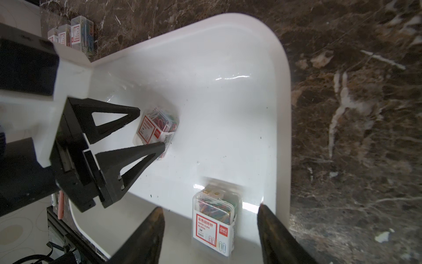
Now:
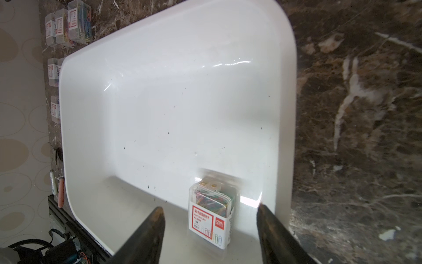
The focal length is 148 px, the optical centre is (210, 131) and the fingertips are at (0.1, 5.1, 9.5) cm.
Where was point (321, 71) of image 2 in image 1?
[314, 85]
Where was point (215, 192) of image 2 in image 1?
[218, 200]
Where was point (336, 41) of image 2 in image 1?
[326, 57]
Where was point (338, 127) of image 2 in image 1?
[332, 136]
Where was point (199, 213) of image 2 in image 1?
[203, 221]
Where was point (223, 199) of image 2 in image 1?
[226, 207]
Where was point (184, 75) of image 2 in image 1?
[186, 87]
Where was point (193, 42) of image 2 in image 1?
[195, 59]
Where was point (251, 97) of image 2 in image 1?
[249, 108]
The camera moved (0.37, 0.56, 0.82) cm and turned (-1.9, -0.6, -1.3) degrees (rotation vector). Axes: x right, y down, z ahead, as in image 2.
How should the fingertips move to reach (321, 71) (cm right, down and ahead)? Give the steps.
Same point in image 1: (314, 85)
Lens distortion: small, but non-square pixels can throw off triangulation
Estimated depth: about 12.8 cm
Right of the camera: about 9.7 cm
Down from the camera: about -4.8 cm
From the fingertips = (right, down, depth) - fingertips = (9.7, -4.8, 12.8) - (0.1, 5.1, 9.5) = (9.6, -9.9, 3.3) cm
Between the fingers? no
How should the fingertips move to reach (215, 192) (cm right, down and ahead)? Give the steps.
Same point in image 1: (218, 200)
Lens distortion: small
Without the rotation = (218, 200) rotated by (1.9, 0.6, 1.3) degrees = (218, 194)
Shift in x = 218 - 215 = 3 px, too small to triangulate
Estimated depth: about 16.6 cm
Right of the camera: about 0.6 cm
Down from the camera: about 6.4 cm
From the fingertips = (right, down, depth) - fingertips = (0.6, 6.4, 16.6) - (0.1, 5.1, 9.5) = (0.5, 1.3, 7.1) cm
Between the fingers? no
